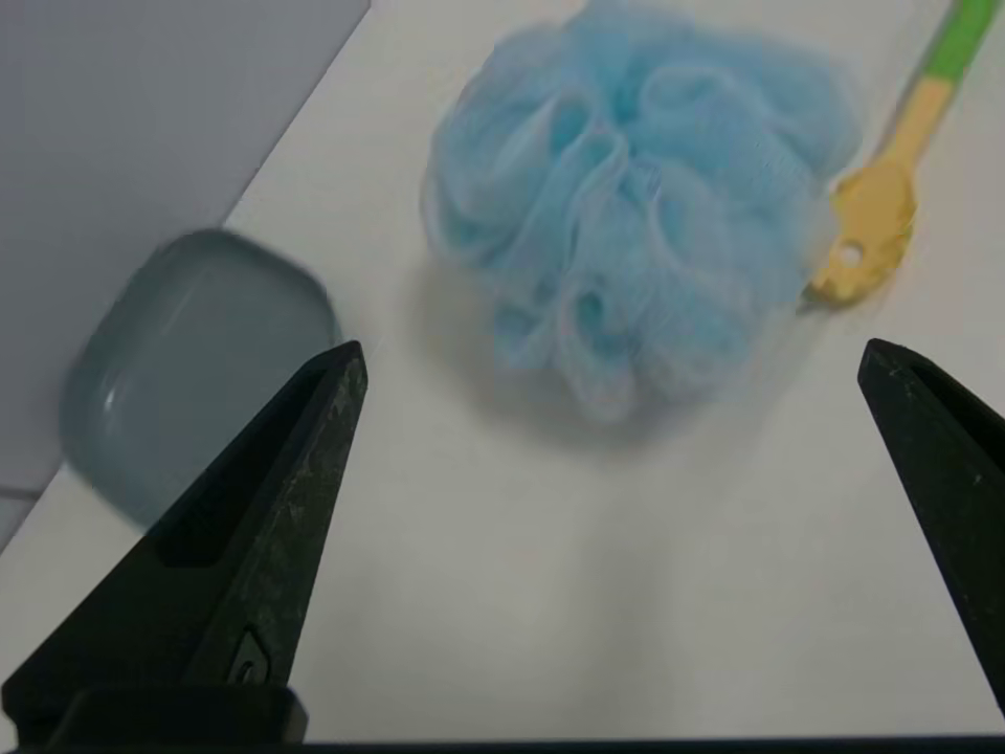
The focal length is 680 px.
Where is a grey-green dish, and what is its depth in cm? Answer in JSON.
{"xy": [190, 345], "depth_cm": 34.4}
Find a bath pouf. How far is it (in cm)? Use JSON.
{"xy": [630, 208], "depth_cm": 19.5}
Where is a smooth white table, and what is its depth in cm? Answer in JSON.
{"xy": [561, 585], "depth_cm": 26.3}
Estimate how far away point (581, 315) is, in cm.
20.5
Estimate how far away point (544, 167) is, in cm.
20.3
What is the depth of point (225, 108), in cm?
34.3
